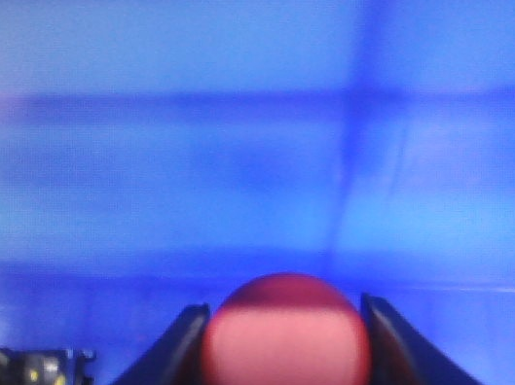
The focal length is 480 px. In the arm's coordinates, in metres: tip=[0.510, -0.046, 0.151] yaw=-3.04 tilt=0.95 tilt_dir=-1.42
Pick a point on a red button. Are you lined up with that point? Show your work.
Red button: at (286, 358)
Where the gripper would land if lowered straight down: (286, 337)
Error right in the picture ~ 0.001 m
Error up in the picture ~ -0.010 m
Picture right, in the arm's axes = (cos(yaw), sin(yaw)) = (cos(-3.04), sin(-3.04)) = (-0.995, -0.101)
Picture up, in the arm's axes = (-sin(yaw), cos(yaw)) = (0.101, -0.995)
Move = error right * picture right + error up * picture up = 0.001 * (-0.995, -0.101) + (-0.010) * (0.101, -0.995) = (-0.002, 0.010) m
Goal = tip + move = (0.510, -0.046) + (-0.002, 0.010) = (0.508, -0.036) m
Distance to move = sqrt((-0.002)**2 + 0.010**2) = 0.010 m
Lined up (within 0.02 m)? 0.010 < 0.02, so yes
